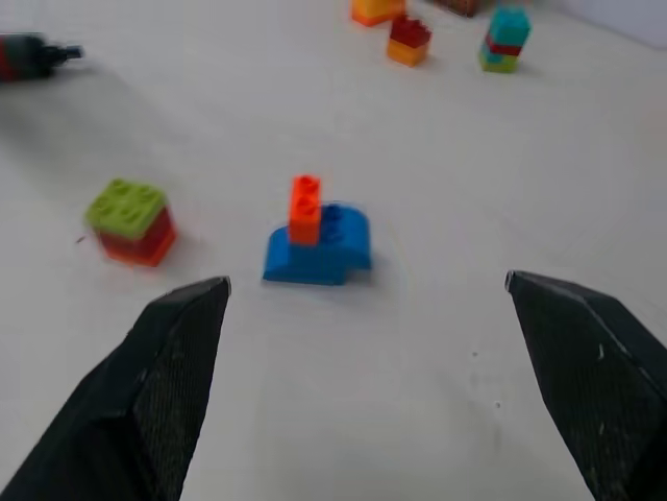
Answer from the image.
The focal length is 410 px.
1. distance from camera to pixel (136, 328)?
Around 69 mm.
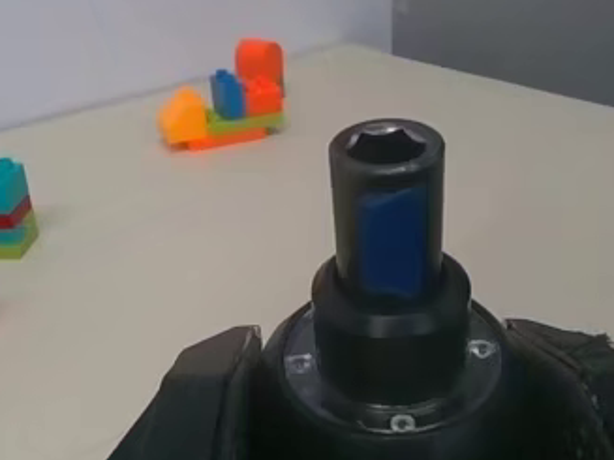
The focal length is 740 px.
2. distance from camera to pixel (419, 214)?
Around 74 mm.
